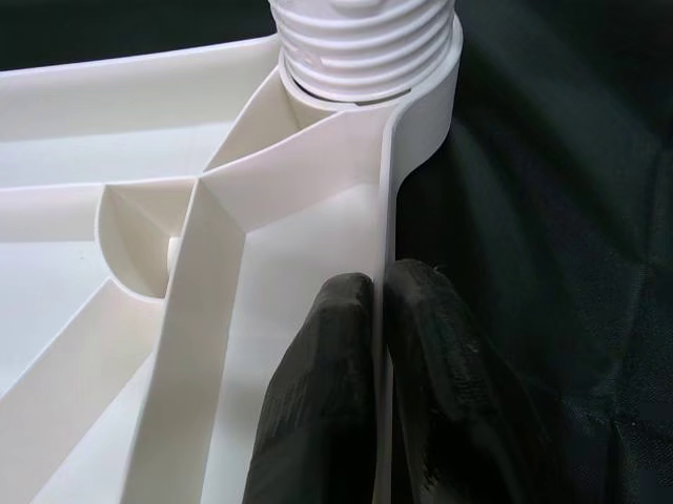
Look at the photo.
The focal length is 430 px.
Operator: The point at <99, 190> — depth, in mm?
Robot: 148 millimeters
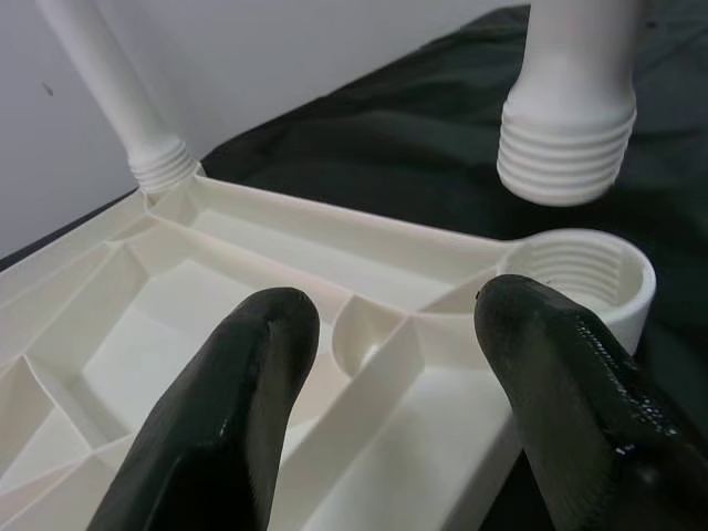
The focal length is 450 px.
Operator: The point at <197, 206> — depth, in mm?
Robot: 345 millimeters
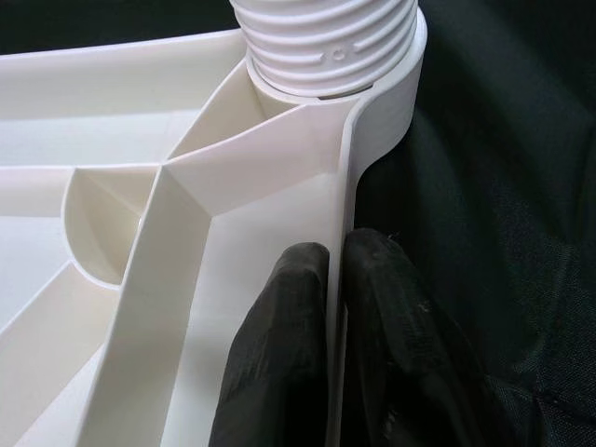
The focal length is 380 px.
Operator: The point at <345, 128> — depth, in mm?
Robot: 102 millimeters
